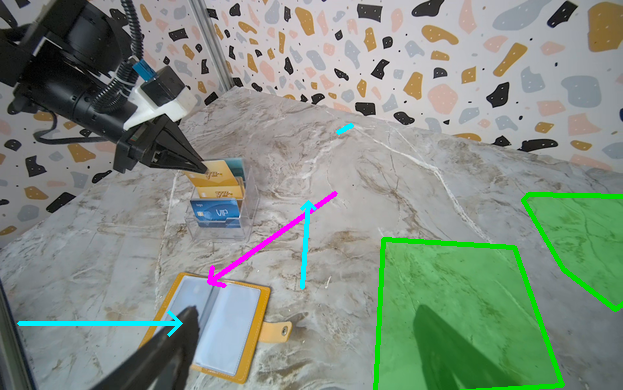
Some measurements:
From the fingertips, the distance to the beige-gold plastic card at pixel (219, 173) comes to 31.9 centimetres.
